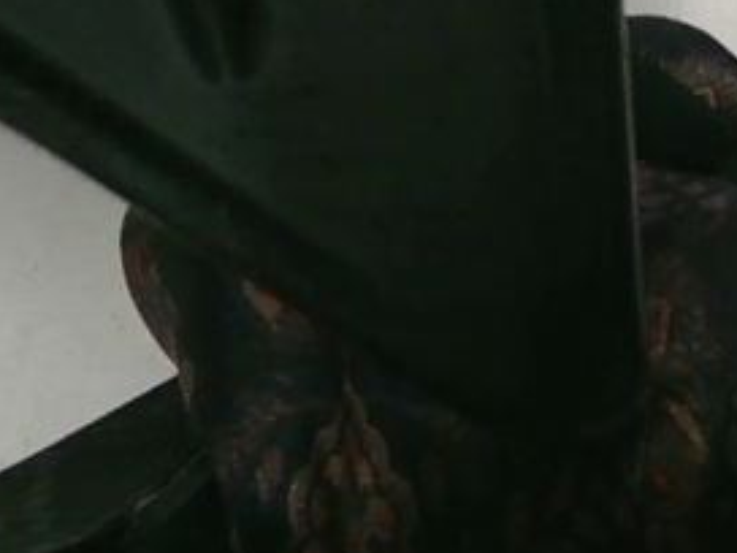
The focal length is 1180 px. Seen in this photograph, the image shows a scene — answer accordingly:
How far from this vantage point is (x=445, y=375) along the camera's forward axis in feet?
0.275

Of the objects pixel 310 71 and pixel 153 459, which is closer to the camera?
pixel 310 71

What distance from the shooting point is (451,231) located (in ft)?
0.251

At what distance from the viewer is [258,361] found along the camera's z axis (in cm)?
10.1

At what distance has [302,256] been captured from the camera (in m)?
0.076

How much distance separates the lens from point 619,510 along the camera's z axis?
0.308 ft

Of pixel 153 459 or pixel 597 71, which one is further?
pixel 153 459

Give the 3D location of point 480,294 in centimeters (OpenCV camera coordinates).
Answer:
(0.8, 0.1, 8.0)

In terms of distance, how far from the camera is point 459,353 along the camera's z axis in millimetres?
83

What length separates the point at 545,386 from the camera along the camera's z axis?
87 millimetres

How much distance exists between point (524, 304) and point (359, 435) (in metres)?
0.021

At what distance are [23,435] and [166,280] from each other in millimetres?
66

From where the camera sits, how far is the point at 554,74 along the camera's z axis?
71mm

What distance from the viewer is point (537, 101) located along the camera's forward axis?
0.235 ft

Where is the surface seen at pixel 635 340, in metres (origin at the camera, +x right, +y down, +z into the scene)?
(0.020, 0.005, 0.087)

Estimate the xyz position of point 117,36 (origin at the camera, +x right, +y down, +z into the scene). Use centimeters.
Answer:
(-1.4, -1.4, 6.8)

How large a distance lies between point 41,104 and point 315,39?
1.6 centimetres

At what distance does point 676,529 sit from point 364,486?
0.025 meters
